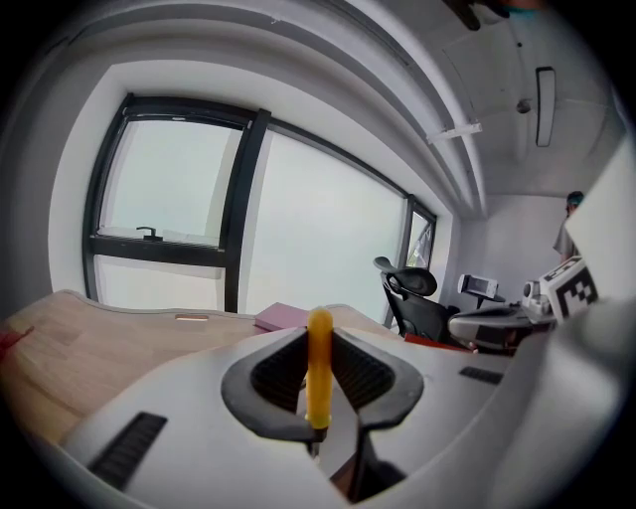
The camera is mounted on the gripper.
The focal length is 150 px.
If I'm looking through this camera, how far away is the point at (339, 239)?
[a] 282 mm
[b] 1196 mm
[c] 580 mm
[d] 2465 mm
[b] 1196 mm

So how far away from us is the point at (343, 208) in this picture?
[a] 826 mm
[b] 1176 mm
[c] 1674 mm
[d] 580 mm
[b] 1176 mm

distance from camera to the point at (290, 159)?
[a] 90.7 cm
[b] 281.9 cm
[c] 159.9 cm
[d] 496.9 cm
[a] 90.7 cm

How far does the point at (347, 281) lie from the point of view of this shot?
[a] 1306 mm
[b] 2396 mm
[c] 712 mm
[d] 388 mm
[a] 1306 mm

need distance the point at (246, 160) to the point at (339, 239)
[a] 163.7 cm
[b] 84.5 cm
[b] 84.5 cm

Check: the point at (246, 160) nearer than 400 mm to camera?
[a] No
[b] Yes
[a] No

